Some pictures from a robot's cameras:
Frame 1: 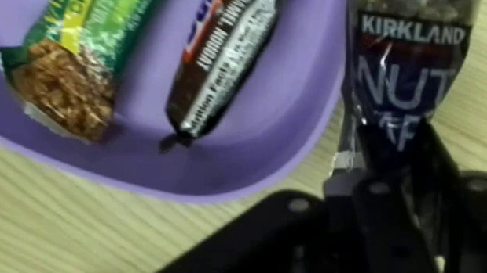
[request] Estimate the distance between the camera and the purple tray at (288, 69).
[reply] In this image, the depth of the purple tray at (288, 69) is roughly 24.2 centimeters.
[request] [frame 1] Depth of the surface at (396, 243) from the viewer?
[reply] From where the picture was taken, the surface at (396, 243) is about 10.1 centimeters away.
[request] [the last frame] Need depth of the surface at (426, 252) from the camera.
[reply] The surface at (426, 252) sits 9.8 centimeters from the camera.
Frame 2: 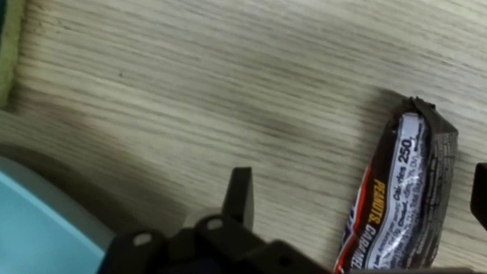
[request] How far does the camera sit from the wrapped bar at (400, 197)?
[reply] From the look of it, the wrapped bar at (400, 197) is 14.5 centimeters from the camera.
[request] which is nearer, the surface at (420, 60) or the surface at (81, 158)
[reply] Comparing how far the surface at (420, 60) and the surface at (81, 158) are from the camera, the nearer is the surface at (420, 60).
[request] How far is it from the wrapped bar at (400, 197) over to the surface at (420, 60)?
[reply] As the crow flies, the wrapped bar at (400, 197) to the surface at (420, 60) is 5.5 centimeters.
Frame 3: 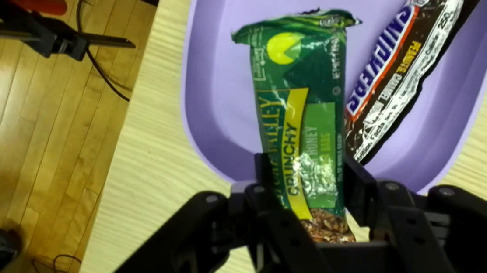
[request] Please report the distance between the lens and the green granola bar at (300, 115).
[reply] The scene depth at the green granola bar at (300, 115) is 13.8 centimeters.
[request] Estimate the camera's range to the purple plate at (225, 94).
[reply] The camera sees the purple plate at (225, 94) at a depth of 23.8 centimeters.
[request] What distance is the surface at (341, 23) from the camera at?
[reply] The camera is separated from the surface at (341, 23) by 12.7 centimeters.
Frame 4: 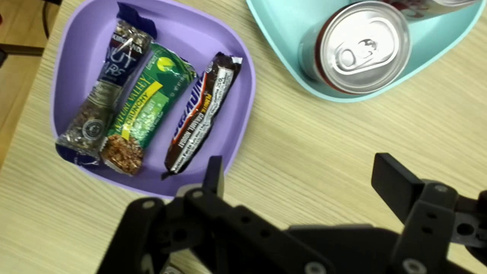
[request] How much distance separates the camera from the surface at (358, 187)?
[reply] Seen from the camera, the surface at (358, 187) lies at a depth of 30.2 centimeters.
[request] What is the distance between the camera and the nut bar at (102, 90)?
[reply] The camera's distance to the nut bar at (102, 90) comes out to 25.8 centimeters.
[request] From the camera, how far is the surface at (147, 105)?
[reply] The scene depth at the surface at (147, 105) is 26.1 centimeters.
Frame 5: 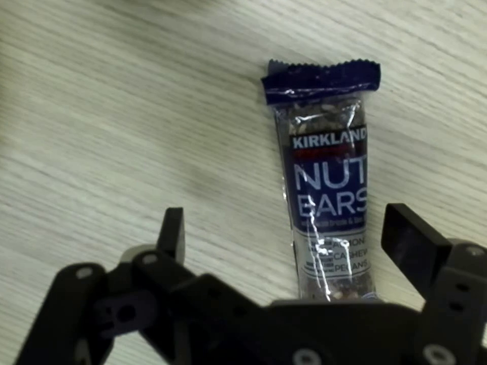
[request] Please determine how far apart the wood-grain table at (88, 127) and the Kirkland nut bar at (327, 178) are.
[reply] A string stretched from the wood-grain table at (88, 127) to the Kirkland nut bar at (327, 178) would measure 10.8 centimeters.
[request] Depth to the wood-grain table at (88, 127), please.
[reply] The distance between the lens and the wood-grain table at (88, 127) is 16.5 centimeters.
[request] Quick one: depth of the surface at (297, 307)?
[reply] The camera is separated from the surface at (297, 307) by 9.9 centimeters.
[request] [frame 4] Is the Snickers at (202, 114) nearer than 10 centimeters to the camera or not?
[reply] no
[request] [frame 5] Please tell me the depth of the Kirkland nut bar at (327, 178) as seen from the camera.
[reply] Looking through the camera, the Kirkland nut bar at (327, 178) is about 15.8 centimeters away.
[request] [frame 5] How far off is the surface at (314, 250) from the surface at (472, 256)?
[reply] Between the surface at (472, 256) and the surface at (314, 250), the distance is 6.3 centimeters.
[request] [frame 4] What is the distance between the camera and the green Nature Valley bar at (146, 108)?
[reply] The depth of the green Nature Valley bar at (146, 108) is 26.2 centimeters.
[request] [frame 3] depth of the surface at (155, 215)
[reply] Relative to the camera, the surface at (155, 215) sits at a depth of 26.7 centimeters.
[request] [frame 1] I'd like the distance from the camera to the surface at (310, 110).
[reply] Measured from the camera, the surface at (310, 110) is 23.9 centimeters away.
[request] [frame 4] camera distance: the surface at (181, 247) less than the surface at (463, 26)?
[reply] yes
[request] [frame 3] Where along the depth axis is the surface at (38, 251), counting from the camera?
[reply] Looking through the camera, the surface at (38, 251) is about 121.9 centimeters away.
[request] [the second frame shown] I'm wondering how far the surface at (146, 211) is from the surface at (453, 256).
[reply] Between the surface at (453, 256) and the surface at (146, 211), the distance is 13.8 centimeters.
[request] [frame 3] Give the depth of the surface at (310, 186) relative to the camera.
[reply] The distance from the camera to the surface at (310, 186) is 15.0 centimeters.
